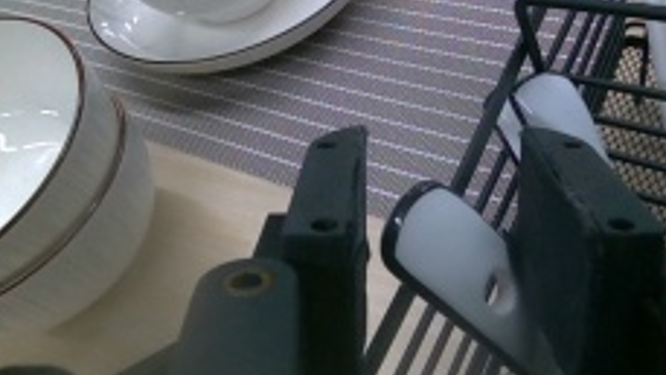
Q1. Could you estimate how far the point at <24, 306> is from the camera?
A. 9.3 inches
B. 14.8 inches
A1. A

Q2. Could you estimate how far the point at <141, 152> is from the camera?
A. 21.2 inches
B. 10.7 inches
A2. B

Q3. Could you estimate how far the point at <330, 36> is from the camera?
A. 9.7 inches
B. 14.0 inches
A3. B

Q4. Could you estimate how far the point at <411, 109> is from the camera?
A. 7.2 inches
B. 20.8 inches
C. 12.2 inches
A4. C

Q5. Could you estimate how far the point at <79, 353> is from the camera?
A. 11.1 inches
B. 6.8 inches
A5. A

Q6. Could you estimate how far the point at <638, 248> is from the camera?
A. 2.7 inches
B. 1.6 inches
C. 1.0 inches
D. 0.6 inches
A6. A

